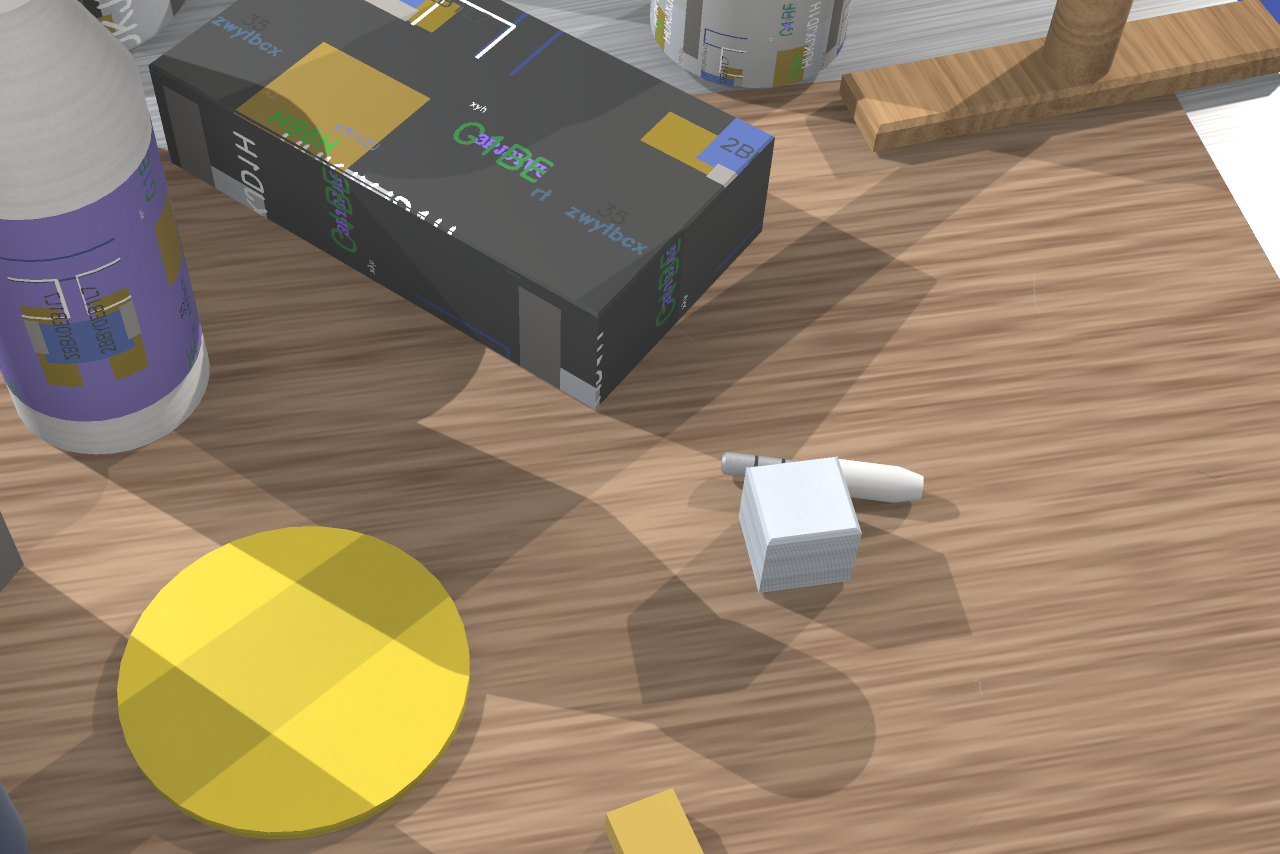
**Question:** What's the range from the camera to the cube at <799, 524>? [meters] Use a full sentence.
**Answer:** Measured from the camera, the cube at <799, 524> is 0.443 metres away.

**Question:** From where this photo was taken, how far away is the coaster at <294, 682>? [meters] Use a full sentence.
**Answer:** The coaster at <294, 682> has a depth from the camera of 0.433 metres.

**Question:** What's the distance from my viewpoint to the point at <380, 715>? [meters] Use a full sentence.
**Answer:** The image puts the point at <380, 715> at a depth of 0.428 metres.

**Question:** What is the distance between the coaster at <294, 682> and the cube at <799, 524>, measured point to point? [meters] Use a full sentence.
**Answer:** The direct distance between the coaster at <294, 682> and the cube at <799, 524> works out to 0.135 metres.

